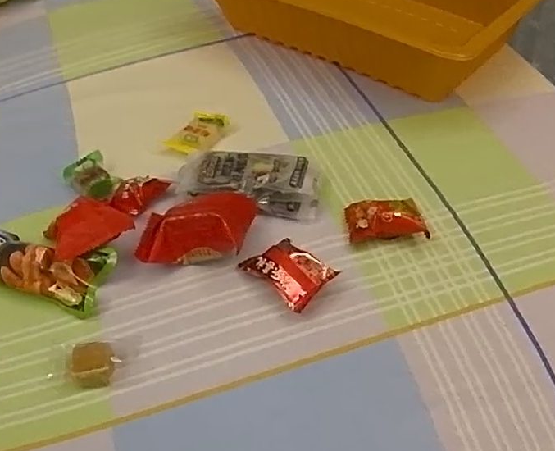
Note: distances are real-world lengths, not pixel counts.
How far is the point at column 490, row 186 located from the point at column 93, row 61? Reply in plain English. The distance is about 35.9 cm.
The point at column 390, row 413 or the point at column 490, row 186: which one is farther away from the camera? Reply in plain English. Probably the point at column 490, row 186.
Compute the norm of the vector from the point at column 279, row 342 to the point at column 543, row 302. Reply in plain English. It comes to 15.0 cm.
How far is the point at column 93, row 61 from me, looking through this camera? Reply in plain English. It's 53.7 cm away.
I'd like the distance from the camera to the point at column 196, row 165. Reply in plain English. I'd estimate 38.5 cm.
Which one is less deep in the scene, the point at column 279, row 342 or the point at column 338, row 67? Reply in plain English. That's the point at column 279, row 342.
What's the depth to the point at column 543, row 302? Reply in plain English. I'd say 32.1 cm.
